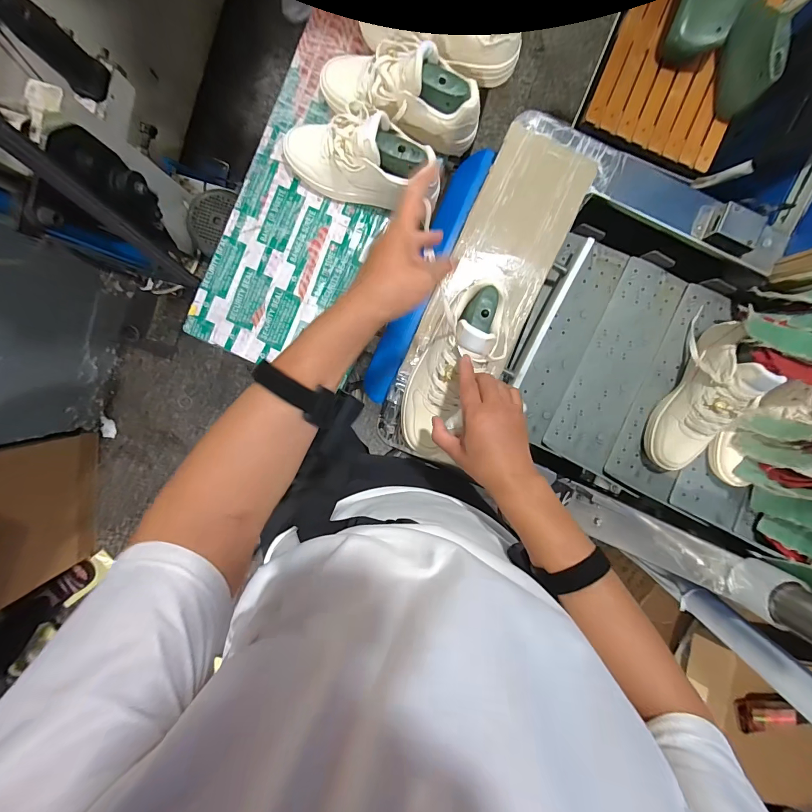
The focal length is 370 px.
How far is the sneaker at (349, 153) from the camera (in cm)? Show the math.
Opposite edges: (282, 157), (436, 157)
Actual span parallel to the image plane: about 25.4 cm
Span in pixels = 436 - 282 = 154 px
Depth = focal length * actual span / span in pixels = 370 * 25.4 / 154 = 61.0 cm
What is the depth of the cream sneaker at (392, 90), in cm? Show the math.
Opposite edges: (325, 64), (478, 126)
Actual span parallel to the image plane: about 26.3 cm
Span in pixels = sqrt((478 - 325)^2 + (126 - 64)^2) = 165 px
Depth = focal length * actual span / span in pixels = 370 * 26.3 / 165 = 59.0 cm
